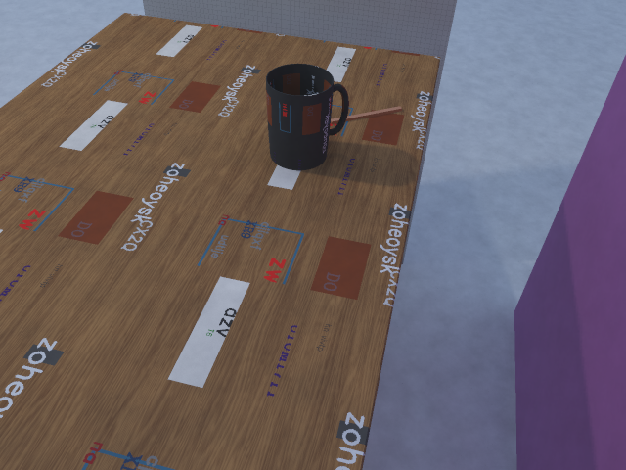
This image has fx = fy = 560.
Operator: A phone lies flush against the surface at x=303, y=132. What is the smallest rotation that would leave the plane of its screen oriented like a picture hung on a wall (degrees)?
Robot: ~2 degrees
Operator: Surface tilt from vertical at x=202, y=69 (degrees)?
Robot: ~90 degrees
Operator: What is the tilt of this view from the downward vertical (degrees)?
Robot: ~47 degrees
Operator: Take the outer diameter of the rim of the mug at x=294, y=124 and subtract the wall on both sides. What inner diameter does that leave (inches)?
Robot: ~3.6 inches
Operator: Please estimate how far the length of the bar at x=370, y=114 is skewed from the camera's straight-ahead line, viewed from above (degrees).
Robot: ~66 degrees
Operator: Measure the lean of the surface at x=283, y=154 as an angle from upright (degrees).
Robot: ~3 degrees
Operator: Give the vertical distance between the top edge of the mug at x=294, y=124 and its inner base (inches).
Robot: ~4.8 inches
